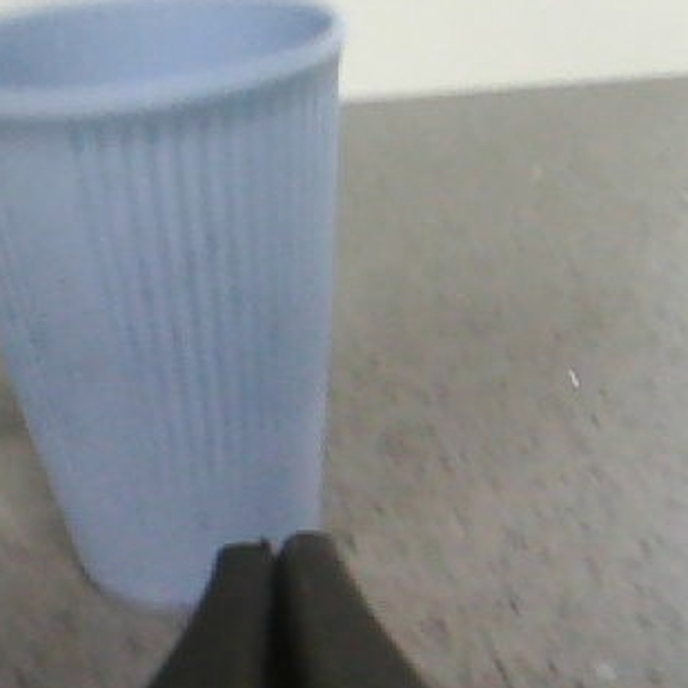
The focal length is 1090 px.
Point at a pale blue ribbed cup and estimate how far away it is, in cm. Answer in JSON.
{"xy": [132, 148], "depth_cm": 17.3}
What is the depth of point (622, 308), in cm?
33.7
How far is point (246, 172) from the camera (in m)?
0.18
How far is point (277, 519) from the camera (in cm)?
22.6
